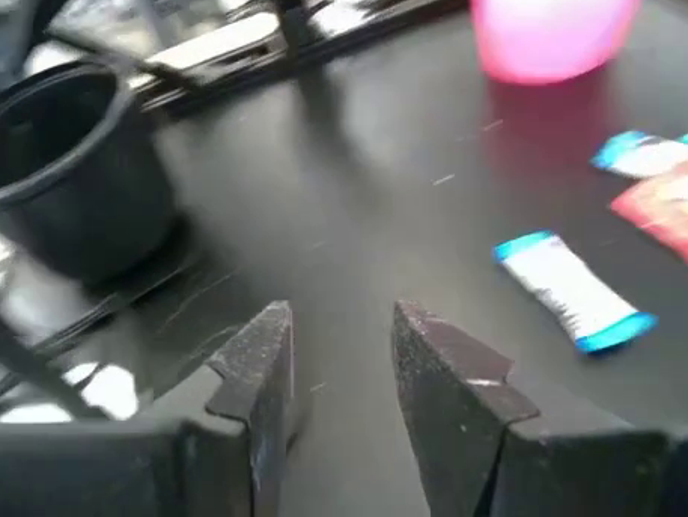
how far the pink cup from gripper fingers
(in centimeters)
From the end effector fingertips to the pink cup it is 40.9 cm.
